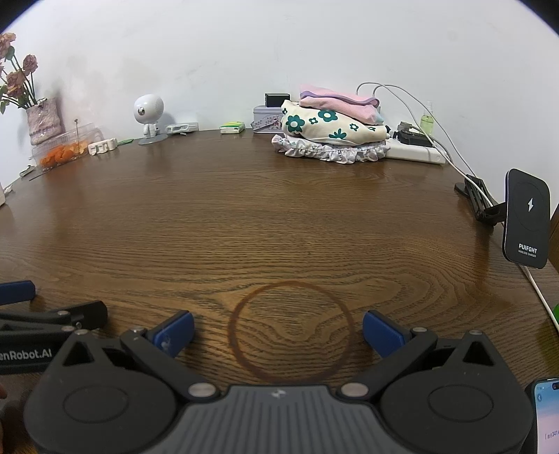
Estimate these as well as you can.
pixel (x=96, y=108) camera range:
58.9 cm
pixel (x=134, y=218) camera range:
26.3 cm
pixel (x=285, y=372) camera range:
13.2 cm
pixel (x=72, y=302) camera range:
16.1 cm
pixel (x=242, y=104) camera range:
59.7 cm
